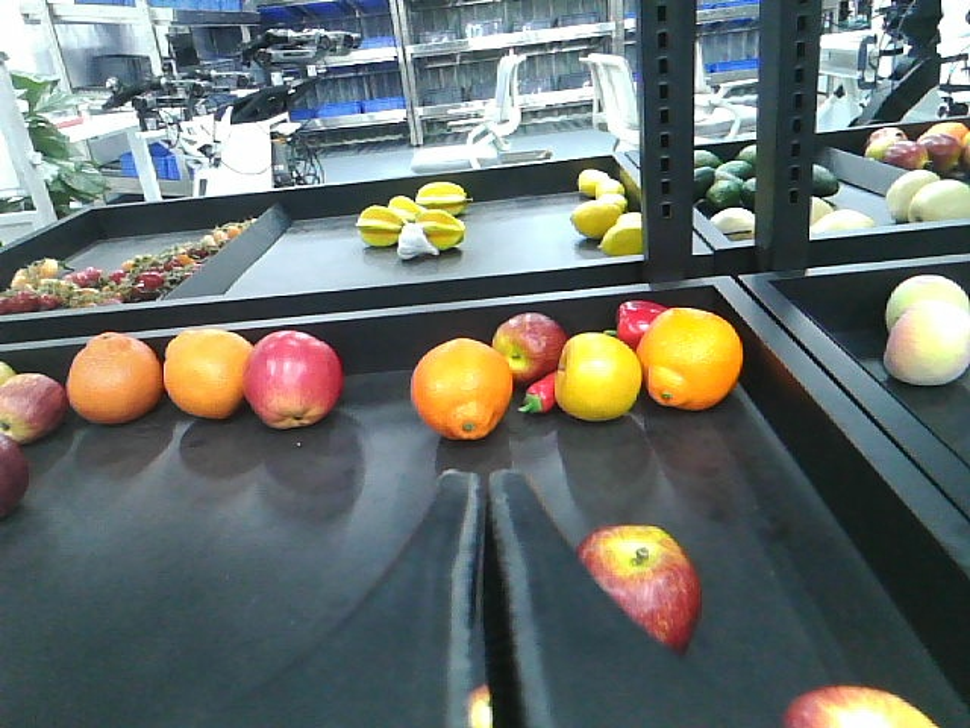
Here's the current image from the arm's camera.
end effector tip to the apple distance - 12 in
